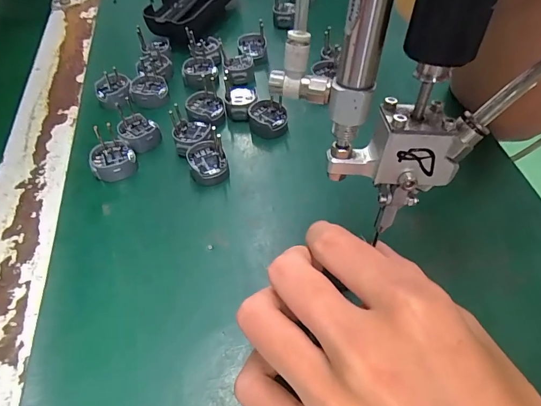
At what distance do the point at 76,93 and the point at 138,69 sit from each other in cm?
5.6

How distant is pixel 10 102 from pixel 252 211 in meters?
1.132

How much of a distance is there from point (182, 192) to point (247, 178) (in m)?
0.043

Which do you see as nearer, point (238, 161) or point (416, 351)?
point (416, 351)

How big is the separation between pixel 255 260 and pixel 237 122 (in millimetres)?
121

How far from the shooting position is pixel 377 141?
0.509 ft

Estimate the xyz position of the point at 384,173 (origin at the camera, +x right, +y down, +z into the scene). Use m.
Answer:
(0.044, -0.011, 0.149)

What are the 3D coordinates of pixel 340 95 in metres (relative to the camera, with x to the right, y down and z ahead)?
(0.024, -0.036, 0.132)

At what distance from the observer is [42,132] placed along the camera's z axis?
288 mm

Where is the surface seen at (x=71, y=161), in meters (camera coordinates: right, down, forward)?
(-0.140, -0.029, 0.271)

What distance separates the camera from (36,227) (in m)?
0.231

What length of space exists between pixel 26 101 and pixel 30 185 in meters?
0.100

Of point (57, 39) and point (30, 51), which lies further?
point (30, 51)

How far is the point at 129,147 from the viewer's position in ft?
0.864

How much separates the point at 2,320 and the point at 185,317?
9.4 cm

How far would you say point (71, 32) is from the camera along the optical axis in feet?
1.282

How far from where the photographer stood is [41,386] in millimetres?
170

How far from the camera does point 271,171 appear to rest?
0.256m

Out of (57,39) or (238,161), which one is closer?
(238,161)

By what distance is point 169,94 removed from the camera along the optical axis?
311 mm

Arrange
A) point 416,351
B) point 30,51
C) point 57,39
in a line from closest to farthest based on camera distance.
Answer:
1. point 416,351
2. point 57,39
3. point 30,51

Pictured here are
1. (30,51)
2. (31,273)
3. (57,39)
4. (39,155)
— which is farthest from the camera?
(30,51)

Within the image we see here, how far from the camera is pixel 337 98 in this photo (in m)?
0.134
